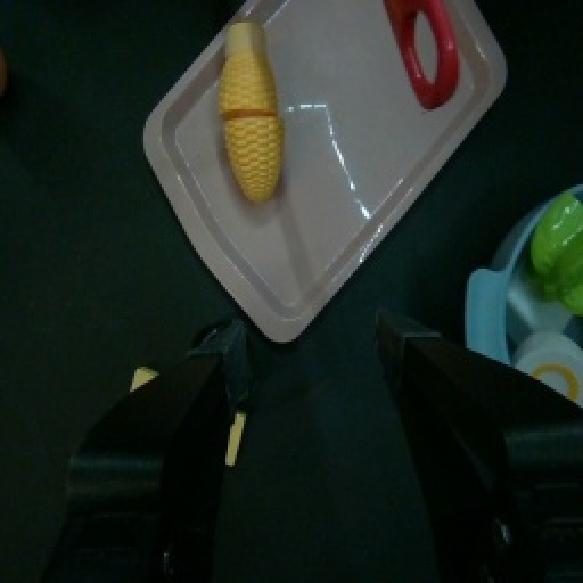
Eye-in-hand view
(1) Point to the corn, then give the depth in cm. Write not visible for anything that's not in the picture.
Solution: [251, 112], 20.0 cm
(2) Does this frame include the board? (yes/no)
Solution: yes
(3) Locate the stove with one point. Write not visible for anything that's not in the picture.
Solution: not visible
(4) Find the distance between the red knife handle and the camera. Tell me briefly. Write not visible for anything that's not in the picture.
Solution: The red knife handle sits 23.1 cm from the camera.
